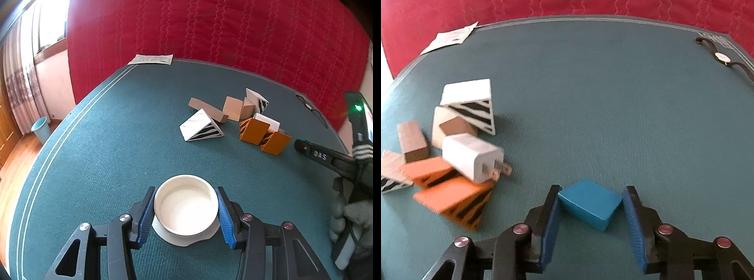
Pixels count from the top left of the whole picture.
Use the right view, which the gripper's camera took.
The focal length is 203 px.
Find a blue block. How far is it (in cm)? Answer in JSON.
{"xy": [590, 204], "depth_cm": 10.9}
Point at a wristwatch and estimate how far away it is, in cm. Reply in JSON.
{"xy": [731, 64], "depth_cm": 25.4}
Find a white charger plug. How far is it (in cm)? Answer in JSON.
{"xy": [473, 157], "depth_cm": 11.4}
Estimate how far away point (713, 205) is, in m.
0.124
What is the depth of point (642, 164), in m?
0.148
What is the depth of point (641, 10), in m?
0.381
